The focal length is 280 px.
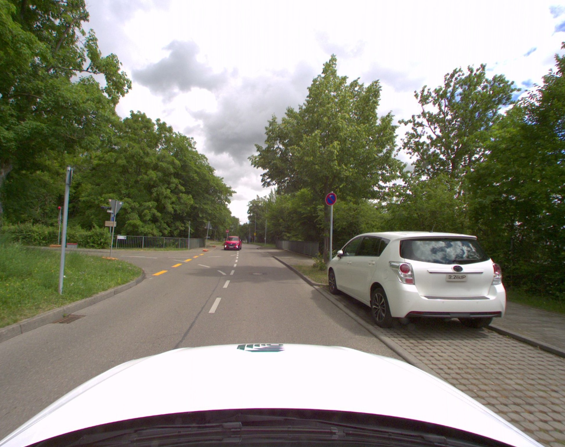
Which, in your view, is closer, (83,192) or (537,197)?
(537,197)

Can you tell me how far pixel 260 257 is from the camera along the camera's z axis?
20.7m

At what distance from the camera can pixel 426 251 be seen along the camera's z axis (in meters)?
4.62

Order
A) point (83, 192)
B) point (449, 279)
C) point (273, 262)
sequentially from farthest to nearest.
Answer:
point (83, 192) → point (273, 262) → point (449, 279)

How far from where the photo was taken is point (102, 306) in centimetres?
586

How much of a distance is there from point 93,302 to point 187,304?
211cm

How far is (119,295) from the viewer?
700 cm

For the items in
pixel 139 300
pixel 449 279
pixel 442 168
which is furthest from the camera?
pixel 442 168

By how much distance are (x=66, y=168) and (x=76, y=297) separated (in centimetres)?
282

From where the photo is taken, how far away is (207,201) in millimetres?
32833

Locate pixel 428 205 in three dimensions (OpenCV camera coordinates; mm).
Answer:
(5926, -712, 12328)

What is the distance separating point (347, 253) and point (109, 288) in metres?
6.17

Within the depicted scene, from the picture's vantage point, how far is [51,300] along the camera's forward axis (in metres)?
5.21

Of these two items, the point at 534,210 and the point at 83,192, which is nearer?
the point at 534,210

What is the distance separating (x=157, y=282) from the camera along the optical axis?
914cm

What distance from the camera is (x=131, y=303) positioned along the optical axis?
20.5ft

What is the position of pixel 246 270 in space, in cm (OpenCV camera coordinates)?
(-170, 214, 1281)

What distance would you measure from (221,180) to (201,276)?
2857 centimetres

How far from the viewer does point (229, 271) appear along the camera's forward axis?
1251 cm

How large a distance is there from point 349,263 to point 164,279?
6.72m

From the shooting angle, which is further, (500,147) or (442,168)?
(442,168)

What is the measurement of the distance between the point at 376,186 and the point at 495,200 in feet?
11.9

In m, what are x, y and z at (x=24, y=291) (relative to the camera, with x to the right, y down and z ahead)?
(-5.19, 1.35, 5.17)
